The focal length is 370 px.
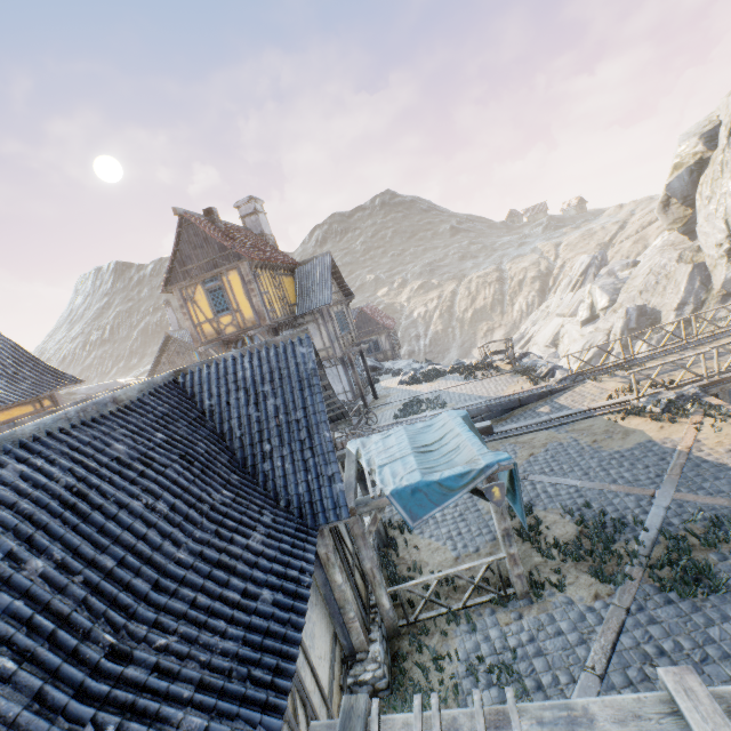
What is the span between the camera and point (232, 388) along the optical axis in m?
7.46

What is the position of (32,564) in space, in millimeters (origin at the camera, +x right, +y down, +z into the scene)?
(-3000, 1796, 3293)

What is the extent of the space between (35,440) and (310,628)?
467 centimetres

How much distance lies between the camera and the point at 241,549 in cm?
486

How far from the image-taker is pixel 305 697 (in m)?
4.80

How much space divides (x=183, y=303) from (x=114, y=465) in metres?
14.7

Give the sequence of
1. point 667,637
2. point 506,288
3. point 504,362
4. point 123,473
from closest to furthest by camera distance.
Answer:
point 123,473
point 667,637
point 504,362
point 506,288

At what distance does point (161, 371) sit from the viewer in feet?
97.0

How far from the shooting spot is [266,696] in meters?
3.30

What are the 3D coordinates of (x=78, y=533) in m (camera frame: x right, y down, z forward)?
(-3.00, 1.76, 3.81)

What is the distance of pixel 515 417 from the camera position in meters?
16.9

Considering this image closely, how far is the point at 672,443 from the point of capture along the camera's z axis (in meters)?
10.7

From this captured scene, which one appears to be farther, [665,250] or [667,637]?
[665,250]

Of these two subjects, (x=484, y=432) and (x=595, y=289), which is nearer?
(x=484, y=432)

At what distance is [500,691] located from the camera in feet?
19.5

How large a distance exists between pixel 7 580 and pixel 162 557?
135 cm

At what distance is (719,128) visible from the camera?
28750 mm

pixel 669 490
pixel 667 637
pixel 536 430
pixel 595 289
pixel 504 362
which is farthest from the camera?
pixel 595 289

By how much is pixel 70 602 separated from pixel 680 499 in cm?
1139

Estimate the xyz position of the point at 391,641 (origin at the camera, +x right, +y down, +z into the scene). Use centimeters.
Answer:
(52, 559, 741)

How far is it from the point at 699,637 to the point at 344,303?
70.6ft

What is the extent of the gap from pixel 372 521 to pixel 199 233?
1551 cm
